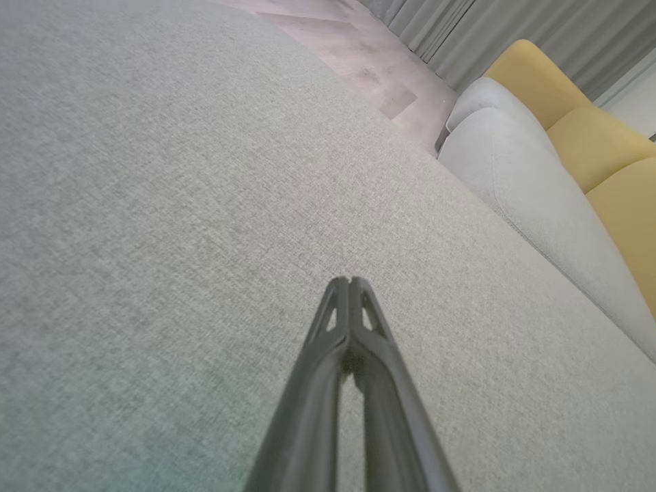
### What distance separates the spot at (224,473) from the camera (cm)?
Roughly 10.3 centimetres.

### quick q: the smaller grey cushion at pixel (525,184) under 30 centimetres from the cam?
No.

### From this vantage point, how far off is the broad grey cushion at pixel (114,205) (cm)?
Around 13.6 centimetres.

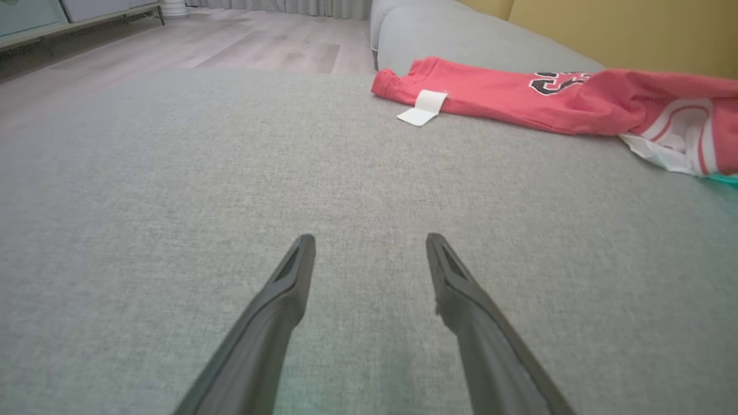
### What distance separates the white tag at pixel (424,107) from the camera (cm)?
Roughly 26.5 centimetres.

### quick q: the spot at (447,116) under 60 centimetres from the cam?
Yes.

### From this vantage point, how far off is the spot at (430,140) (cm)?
Around 22.6 centimetres.

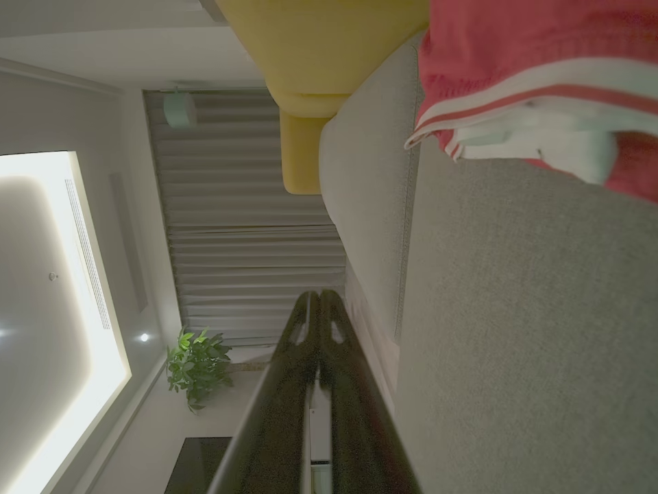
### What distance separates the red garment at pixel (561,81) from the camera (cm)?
Roughly 10.6 centimetres.

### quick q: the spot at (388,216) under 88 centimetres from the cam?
Yes.

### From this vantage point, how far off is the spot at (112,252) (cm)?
Around 316.7 centimetres.

